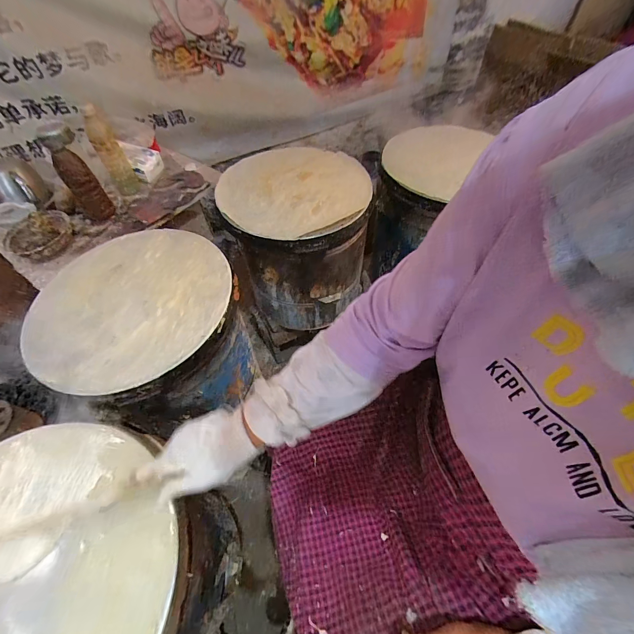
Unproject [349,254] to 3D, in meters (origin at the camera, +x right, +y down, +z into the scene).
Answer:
(0.084, -0.160, 0.820)

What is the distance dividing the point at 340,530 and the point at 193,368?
0.377m

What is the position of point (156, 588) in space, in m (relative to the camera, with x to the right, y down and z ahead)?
(-0.188, 0.317, 0.371)

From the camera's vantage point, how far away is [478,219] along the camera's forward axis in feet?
0.769

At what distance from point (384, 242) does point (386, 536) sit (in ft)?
2.479

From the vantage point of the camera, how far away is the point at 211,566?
53.8 cm

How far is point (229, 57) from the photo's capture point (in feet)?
3.150

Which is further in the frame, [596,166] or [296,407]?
[296,407]

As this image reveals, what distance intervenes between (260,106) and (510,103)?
933mm

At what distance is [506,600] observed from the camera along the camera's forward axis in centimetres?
36.1

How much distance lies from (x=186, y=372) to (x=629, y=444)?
55.3 centimetres

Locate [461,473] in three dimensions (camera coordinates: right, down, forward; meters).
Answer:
(0.170, 0.184, 0.374)

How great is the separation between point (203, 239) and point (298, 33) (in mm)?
797

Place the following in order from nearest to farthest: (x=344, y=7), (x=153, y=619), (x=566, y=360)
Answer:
(x=566, y=360)
(x=153, y=619)
(x=344, y=7)

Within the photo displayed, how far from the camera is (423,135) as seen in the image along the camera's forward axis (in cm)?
89.7

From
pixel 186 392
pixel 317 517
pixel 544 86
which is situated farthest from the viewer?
pixel 544 86

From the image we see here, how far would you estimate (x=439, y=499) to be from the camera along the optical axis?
1.365 feet

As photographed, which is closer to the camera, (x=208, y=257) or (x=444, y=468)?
(x=444, y=468)

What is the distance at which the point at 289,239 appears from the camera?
699 millimetres

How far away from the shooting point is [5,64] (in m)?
0.801

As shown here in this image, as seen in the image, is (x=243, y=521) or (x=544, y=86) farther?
(x=544, y=86)

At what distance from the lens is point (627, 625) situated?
0.175 metres

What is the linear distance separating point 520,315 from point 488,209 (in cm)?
8.3
